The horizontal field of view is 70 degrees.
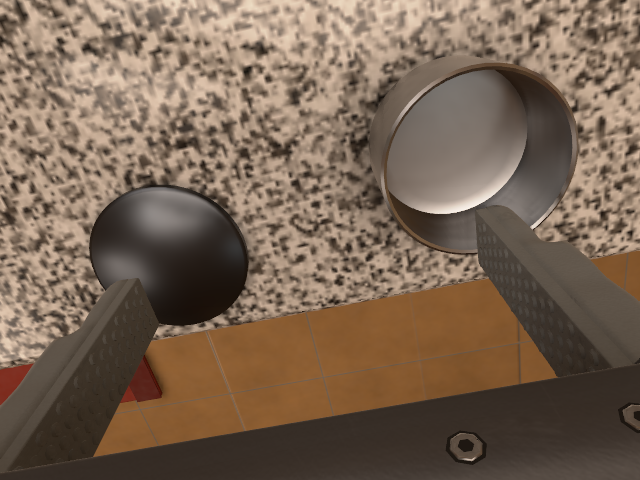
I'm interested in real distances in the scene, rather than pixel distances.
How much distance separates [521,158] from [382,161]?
0.417 ft

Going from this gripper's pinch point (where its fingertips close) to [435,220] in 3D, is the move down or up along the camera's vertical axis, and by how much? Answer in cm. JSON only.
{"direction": "up", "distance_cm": 2.4}

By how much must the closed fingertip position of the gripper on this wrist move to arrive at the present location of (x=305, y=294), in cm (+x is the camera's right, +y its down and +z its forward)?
(-0.8, 3.6, 23.3)

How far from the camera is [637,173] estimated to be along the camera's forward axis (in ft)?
1.13

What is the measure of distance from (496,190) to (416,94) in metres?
0.13

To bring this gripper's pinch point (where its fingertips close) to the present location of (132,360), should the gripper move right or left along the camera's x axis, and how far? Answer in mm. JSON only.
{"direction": "left", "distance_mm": 53}

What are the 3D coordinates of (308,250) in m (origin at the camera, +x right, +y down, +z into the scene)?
(-0.009, 0.008, 0.368)

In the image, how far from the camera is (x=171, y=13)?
0.29m

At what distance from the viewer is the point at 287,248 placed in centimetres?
36.7

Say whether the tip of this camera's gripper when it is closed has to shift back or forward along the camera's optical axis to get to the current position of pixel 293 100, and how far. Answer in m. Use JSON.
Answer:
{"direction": "forward", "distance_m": 0.165}

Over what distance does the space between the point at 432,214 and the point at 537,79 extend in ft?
0.41

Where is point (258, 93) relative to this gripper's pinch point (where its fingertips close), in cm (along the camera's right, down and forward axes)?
(-3.9, -11.1, 16.3)

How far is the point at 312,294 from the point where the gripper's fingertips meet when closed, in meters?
0.24

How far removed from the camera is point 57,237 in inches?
14.13

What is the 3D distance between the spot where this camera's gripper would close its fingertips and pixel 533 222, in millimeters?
194

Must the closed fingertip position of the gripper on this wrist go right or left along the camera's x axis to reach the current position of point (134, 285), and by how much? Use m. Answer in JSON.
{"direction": "left", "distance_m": 0.056}

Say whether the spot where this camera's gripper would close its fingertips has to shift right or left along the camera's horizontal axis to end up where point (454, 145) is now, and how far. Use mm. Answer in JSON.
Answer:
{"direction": "right", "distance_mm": 101}

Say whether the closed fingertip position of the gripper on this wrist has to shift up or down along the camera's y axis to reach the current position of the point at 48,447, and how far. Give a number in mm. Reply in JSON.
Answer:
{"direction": "down", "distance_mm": 34}

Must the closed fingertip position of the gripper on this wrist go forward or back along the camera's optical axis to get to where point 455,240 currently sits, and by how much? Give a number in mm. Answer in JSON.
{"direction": "forward", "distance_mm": 154}

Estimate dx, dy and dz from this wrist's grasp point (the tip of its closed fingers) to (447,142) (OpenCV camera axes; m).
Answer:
(0.095, -0.080, 0.176)
